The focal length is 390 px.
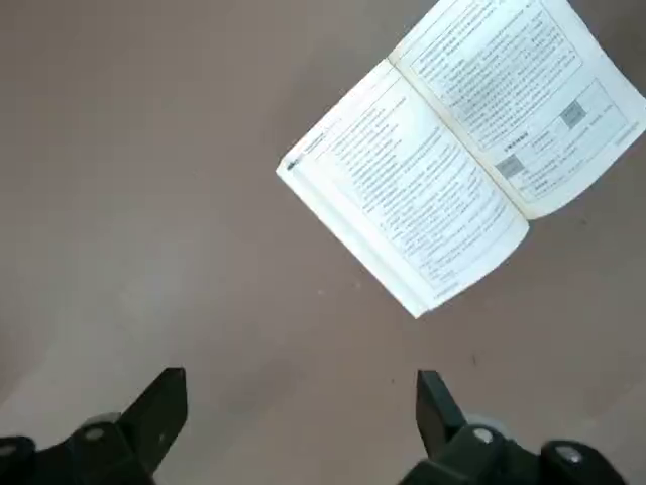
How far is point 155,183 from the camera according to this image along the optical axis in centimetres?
42.2

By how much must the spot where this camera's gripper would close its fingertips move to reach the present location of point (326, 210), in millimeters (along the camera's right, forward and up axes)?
(10, 275, 92)

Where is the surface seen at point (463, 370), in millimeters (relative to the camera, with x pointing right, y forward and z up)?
(173, 485, -152)

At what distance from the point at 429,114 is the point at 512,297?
0.782 ft

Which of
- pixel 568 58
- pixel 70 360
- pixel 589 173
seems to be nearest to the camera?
pixel 568 58

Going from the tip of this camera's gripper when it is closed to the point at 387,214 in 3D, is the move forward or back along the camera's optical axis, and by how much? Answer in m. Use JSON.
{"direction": "forward", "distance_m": 0.258}

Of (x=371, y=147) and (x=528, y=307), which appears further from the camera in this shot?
(x=528, y=307)

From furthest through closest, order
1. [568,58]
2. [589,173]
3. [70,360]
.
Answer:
[70,360], [589,173], [568,58]

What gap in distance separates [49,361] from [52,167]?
0.748 feet

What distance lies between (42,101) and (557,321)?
2.064 feet

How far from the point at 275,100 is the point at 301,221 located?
0.131 m

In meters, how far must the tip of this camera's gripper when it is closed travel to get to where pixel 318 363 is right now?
0.331

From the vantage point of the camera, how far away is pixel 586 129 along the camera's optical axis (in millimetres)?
397

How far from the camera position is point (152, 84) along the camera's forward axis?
1.317 ft

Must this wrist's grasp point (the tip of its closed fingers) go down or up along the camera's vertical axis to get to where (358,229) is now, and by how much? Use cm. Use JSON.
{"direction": "up", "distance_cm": 7.0}

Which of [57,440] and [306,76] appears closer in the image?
[306,76]

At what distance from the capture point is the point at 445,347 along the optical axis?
0.477 meters

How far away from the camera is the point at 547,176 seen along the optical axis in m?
0.409

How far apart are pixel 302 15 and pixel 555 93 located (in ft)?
0.873

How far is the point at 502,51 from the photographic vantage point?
37.8 centimetres

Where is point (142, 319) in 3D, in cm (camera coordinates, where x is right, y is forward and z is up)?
(-21.2, 45.4, -8.4)

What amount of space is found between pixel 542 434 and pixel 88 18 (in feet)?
2.344

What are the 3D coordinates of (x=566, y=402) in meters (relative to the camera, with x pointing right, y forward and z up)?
(0.312, 0.499, -0.199)

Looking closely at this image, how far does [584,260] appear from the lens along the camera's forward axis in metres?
0.460

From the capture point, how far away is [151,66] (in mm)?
398

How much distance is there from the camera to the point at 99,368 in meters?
0.464
